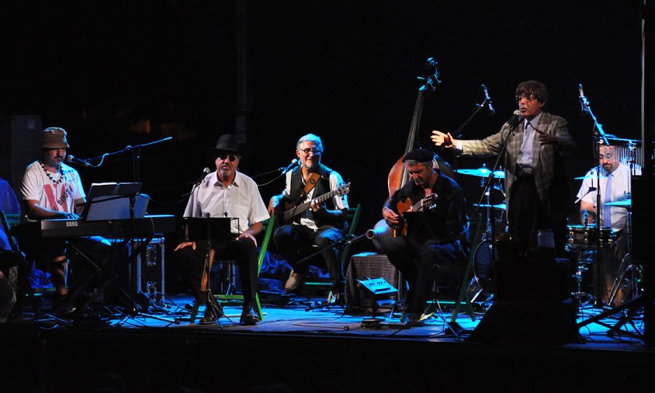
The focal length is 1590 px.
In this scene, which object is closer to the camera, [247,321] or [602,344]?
[602,344]

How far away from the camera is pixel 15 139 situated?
60.4 feet

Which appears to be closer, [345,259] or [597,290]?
[597,290]

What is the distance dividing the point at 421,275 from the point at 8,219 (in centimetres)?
461

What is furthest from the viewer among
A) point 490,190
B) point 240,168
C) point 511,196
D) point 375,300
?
point 240,168

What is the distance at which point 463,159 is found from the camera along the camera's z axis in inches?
706

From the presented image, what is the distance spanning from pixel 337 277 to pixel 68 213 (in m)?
3.01

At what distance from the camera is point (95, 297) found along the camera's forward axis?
38.9ft

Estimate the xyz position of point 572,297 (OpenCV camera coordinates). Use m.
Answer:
(1.54, 0.63, 10.01)

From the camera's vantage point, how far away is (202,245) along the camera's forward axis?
12539 mm

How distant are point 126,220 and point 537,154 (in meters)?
3.29

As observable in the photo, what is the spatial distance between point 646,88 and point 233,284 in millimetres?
7627

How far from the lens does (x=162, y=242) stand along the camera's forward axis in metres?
16.7

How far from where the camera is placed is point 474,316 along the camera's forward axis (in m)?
12.4

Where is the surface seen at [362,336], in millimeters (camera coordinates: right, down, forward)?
(225, 891, 10125)

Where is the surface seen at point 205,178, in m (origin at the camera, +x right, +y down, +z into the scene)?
(-1.04, -0.15, 13.49)

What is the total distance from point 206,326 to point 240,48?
8.75m

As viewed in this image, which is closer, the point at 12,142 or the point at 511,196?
the point at 511,196

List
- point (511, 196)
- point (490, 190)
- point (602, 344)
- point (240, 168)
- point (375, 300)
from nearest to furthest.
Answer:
1. point (602, 344)
2. point (511, 196)
3. point (375, 300)
4. point (490, 190)
5. point (240, 168)

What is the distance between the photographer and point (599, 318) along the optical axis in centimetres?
894

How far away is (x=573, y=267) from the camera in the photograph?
525 inches

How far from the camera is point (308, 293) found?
1677cm

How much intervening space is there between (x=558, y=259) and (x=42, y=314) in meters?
5.73
